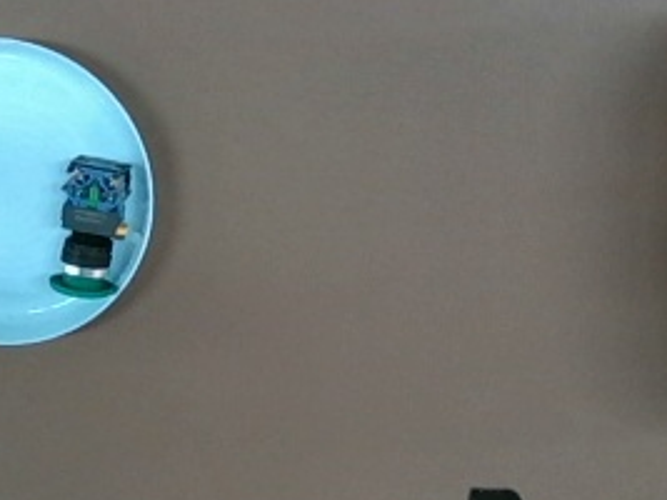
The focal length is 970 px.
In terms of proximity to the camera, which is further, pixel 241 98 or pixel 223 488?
pixel 223 488

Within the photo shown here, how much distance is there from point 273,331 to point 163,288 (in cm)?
7.1

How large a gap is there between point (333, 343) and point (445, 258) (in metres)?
0.09

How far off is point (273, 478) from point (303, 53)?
265mm

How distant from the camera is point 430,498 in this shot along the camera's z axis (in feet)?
2.06

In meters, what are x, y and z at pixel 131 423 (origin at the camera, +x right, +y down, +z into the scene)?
(-0.127, 0.107, 0.610)

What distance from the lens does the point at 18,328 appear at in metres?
0.58

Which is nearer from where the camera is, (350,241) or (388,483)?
(350,241)

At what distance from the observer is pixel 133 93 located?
0.55 meters

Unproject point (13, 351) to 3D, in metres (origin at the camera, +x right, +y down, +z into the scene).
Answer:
(-0.199, 0.062, 0.595)

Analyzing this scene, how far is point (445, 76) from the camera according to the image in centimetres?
55.7

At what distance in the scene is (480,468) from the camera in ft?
2.04

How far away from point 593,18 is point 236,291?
0.26 m

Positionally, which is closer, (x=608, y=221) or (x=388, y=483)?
(x=608, y=221)

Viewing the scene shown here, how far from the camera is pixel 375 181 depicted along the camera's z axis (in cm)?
57.2

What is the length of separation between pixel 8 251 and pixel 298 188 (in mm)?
179

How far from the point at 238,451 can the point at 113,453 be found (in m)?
0.08

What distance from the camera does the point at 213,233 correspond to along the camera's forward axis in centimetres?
57.8

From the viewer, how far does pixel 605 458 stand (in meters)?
0.62

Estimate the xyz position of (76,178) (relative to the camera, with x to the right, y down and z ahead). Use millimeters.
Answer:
(-147, -41, 540)

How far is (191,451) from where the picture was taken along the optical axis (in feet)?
2.02
